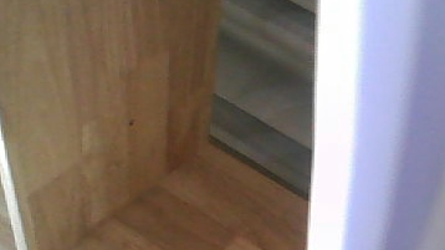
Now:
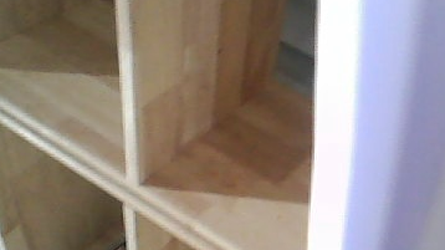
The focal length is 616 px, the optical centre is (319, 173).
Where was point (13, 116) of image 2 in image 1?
out of view
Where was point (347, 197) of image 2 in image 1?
moved
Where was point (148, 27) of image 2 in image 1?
[25, 111]
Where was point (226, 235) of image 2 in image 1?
out of view
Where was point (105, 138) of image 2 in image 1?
[2, 217]
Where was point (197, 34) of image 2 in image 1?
[96, 110]
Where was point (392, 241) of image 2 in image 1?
moved
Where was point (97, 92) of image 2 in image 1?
hidden
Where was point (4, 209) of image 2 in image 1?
out of view
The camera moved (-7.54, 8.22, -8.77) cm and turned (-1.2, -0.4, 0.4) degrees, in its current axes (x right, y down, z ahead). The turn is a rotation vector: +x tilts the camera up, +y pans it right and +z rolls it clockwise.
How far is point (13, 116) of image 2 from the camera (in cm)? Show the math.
Same point in image 1: out of view, so can't triangulate
Depth by eye ≈ 80.3 cm
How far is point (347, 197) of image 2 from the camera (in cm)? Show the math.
Same point in image 1: it moved, so can't triangulate
Depth by eye ≈ 6.8 cm
